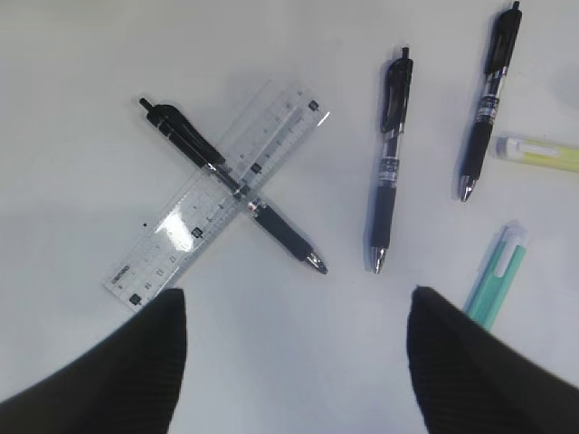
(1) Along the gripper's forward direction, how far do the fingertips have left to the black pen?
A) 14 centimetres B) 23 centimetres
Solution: A) 14 centimetres
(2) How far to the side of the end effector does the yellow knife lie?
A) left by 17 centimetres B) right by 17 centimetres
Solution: B) right by 17 centimetres
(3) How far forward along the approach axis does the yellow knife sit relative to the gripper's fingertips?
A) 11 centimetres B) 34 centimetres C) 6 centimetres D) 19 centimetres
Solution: D) 19 centimetres
